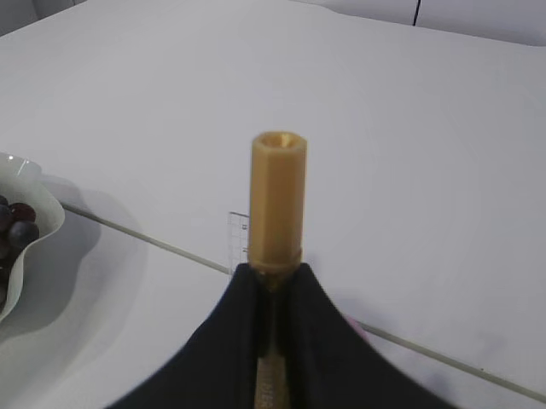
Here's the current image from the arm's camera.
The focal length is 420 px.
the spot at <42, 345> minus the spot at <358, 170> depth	-132 mm
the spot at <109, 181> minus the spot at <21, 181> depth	71 mm
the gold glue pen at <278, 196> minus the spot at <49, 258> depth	-238 mm
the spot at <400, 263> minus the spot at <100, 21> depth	-385 mm
